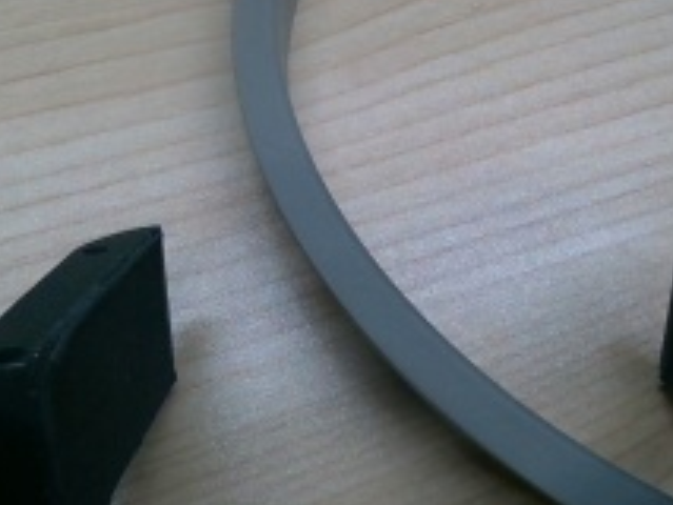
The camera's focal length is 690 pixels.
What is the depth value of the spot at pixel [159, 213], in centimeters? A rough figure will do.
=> about 12 cm
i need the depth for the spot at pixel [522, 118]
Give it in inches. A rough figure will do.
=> about 5 in
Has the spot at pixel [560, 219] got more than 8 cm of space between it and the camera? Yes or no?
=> yes
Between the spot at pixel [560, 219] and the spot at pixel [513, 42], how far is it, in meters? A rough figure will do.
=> about 0.04 m
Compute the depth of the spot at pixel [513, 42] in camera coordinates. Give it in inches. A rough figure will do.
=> about 5 in
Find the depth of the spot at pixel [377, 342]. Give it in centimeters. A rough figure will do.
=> about 8 cm
